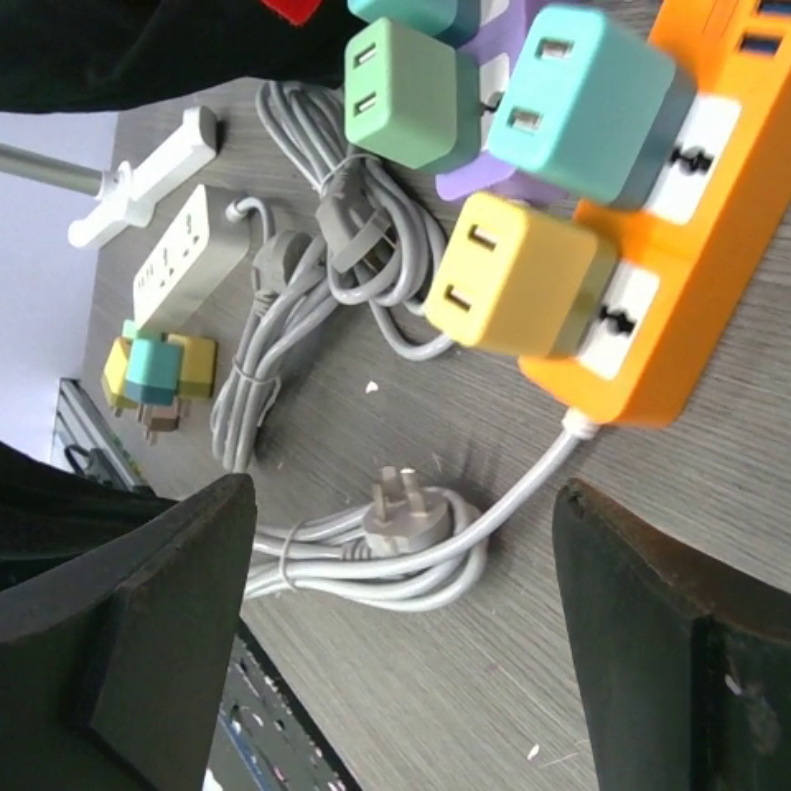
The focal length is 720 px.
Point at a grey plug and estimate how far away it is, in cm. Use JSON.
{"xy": [409, 526], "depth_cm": 28.4}
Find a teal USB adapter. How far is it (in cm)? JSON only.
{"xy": [599, 98], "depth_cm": 17.9}
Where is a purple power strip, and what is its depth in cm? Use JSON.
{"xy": [496, 42], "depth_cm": 26.1}
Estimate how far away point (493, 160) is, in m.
0.258
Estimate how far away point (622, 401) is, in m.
0.212
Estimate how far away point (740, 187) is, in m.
0.190
